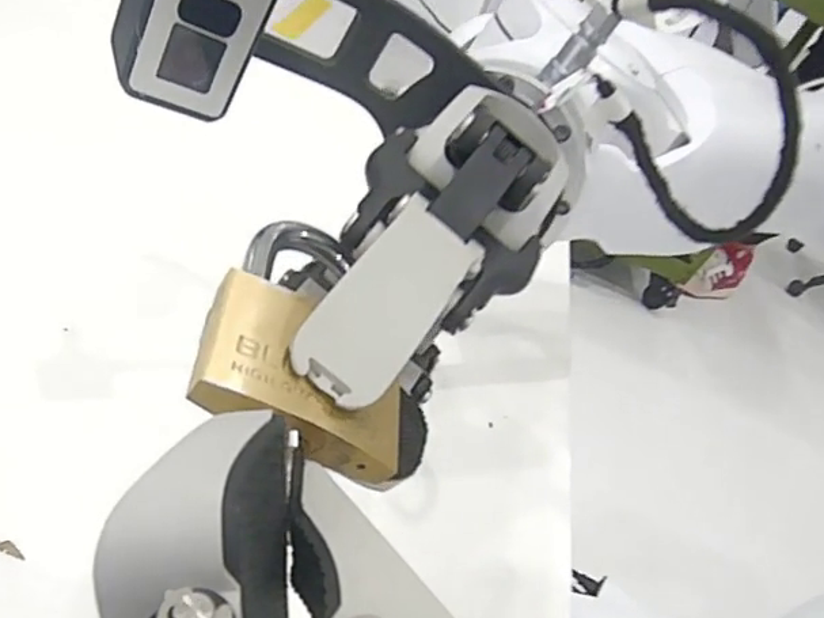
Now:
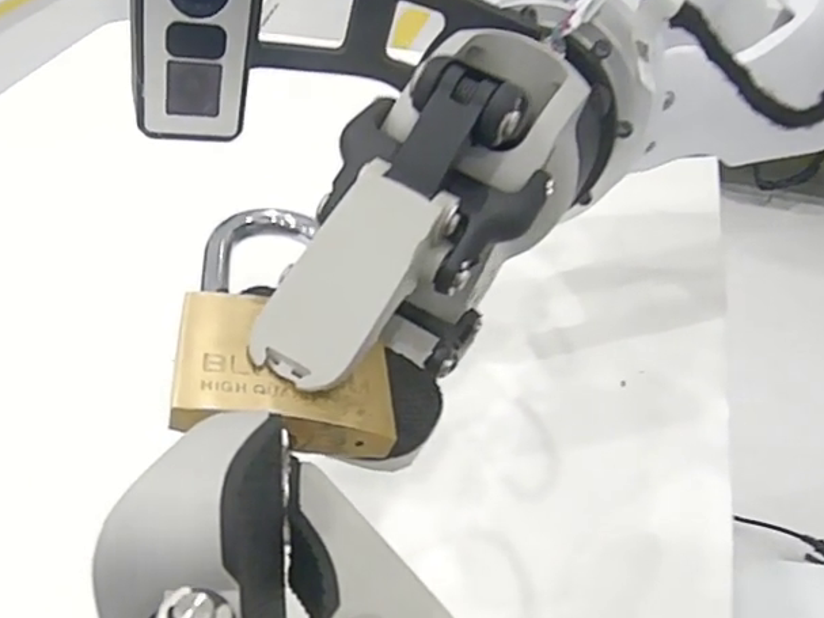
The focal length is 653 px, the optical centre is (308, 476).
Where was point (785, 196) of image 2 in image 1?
[584, 276]
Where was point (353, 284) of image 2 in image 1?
[394, 307]
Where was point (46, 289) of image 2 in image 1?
out of view
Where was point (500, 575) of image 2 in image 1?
hidden
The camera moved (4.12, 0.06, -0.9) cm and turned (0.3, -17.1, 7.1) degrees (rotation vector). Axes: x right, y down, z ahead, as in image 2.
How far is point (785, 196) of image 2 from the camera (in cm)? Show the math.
In image 1: (584, 276)
Lens distortion: too large to triangulate
Estimated depth ≈ 168.6 cm
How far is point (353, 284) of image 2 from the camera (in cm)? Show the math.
In image 1: (394, 307)
Lens distortion: small
Without the rotation = (394, 307) rotated by (-0.3, 17.1, -7.1) degrees = (582, 274)
Shift in x = 582 - 353 = 229 px
Pixels from centre = 582 - 308 = 274 px
Depth = (focal length · move right - pixels from centre · move ahead) / shift = (653 · 4.12 - 274 · (-0.9)) / 229 = (2690.36 - (-246.6)) / 229 = 2936.96 / 229 = 12.8 cm
